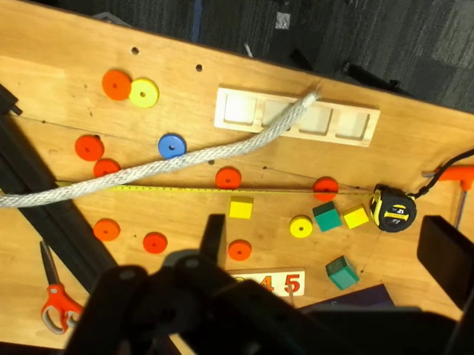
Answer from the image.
Prompt: Is the breadth of the blue disc at [172, 144] smaller than 0.09 m? (yes/no)
Response: Yes

Prompt: How wide should I open the fingers to get around the orange-red disc at [115, 82], in m?
Response: ~0.036 m

Prompt: Quick one: depth of the blue disc at [172, 144], in m?
Response: ~0.495 m

Prompt: what depth is the yellow block at [240, 210] at
(in m)
Response: ~0.537 m

